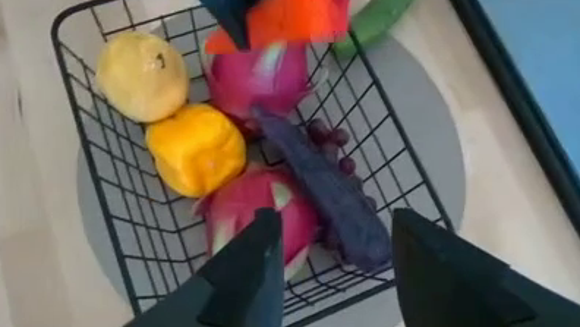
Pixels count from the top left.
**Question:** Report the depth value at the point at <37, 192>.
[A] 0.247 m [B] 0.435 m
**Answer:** B

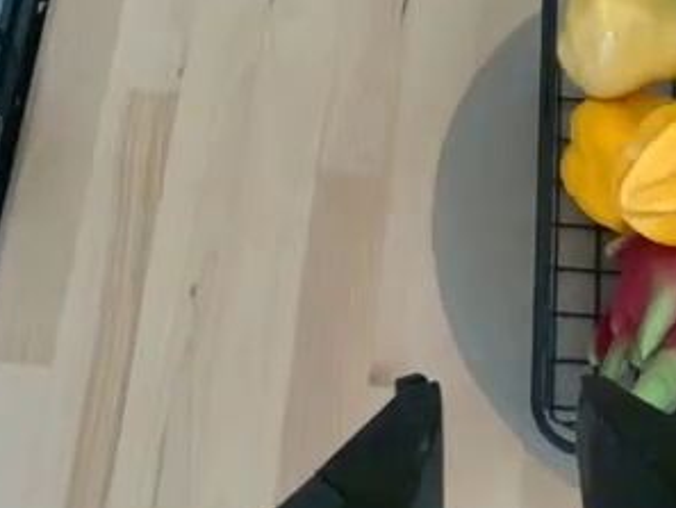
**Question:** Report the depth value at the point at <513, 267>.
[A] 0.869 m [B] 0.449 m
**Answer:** B

